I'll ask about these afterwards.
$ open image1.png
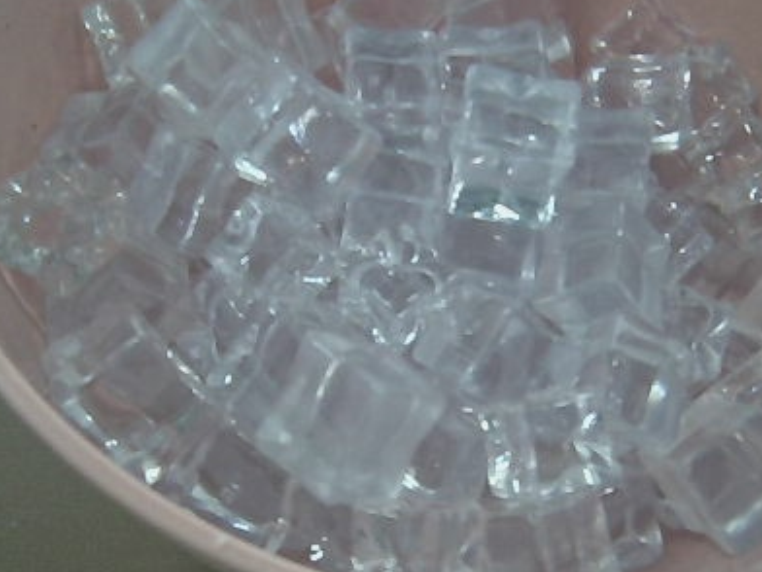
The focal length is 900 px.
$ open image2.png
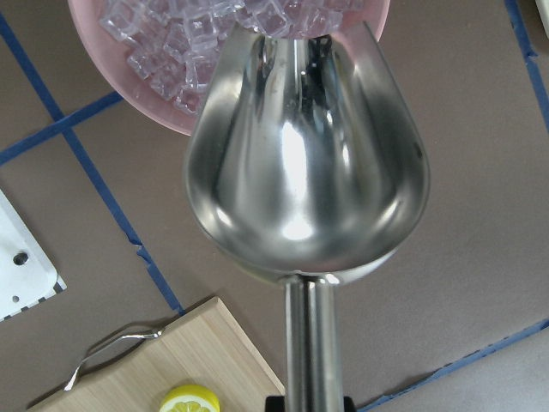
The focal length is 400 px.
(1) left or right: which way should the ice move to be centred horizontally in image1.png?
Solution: left
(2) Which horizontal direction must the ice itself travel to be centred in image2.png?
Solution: right
